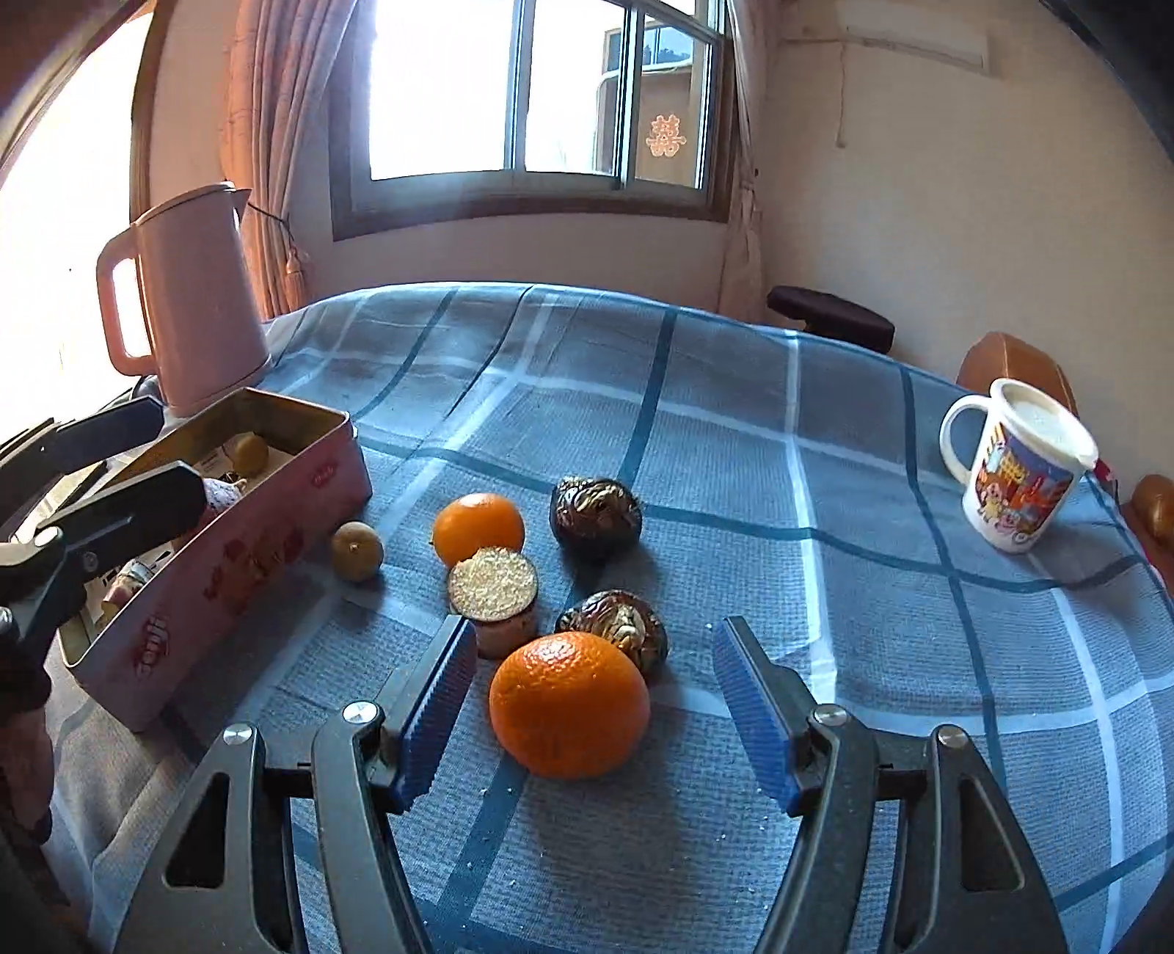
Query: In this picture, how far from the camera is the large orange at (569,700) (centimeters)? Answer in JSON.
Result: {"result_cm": 11.1}
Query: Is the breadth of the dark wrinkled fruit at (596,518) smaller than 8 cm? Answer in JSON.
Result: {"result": true}
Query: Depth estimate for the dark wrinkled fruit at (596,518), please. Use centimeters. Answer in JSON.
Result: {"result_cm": 19.7}
